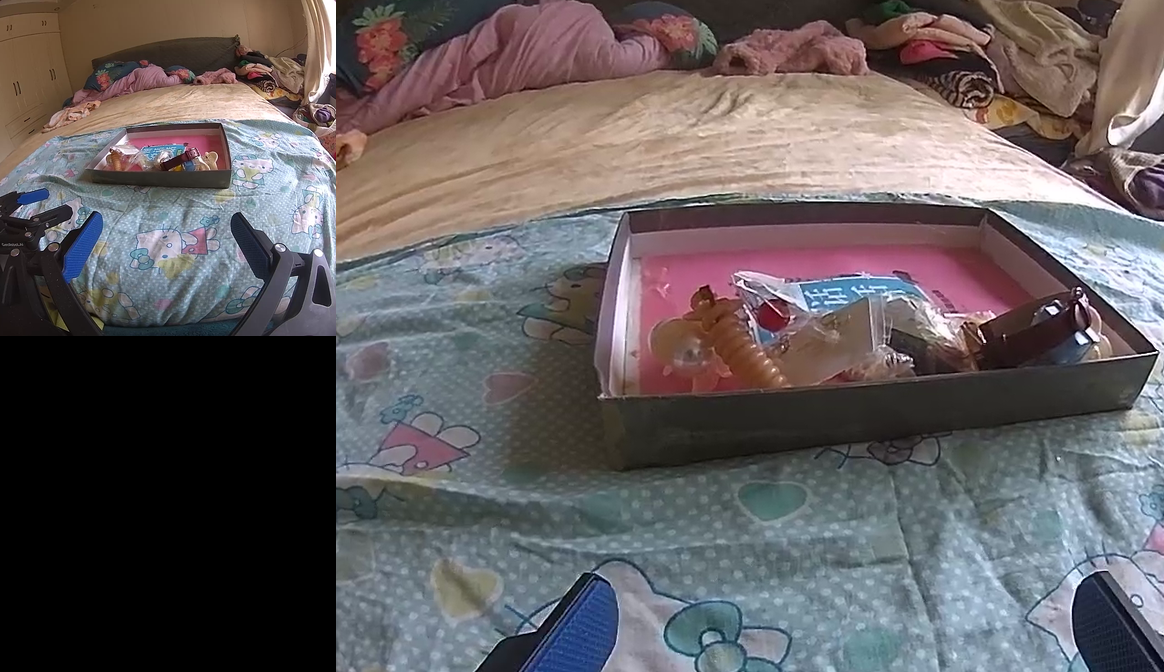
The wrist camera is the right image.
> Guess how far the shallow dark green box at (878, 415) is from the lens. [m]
Approximately 0.247 m
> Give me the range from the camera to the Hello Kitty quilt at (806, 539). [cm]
Approximately 20.8 cm
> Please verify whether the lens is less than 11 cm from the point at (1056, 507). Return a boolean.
False
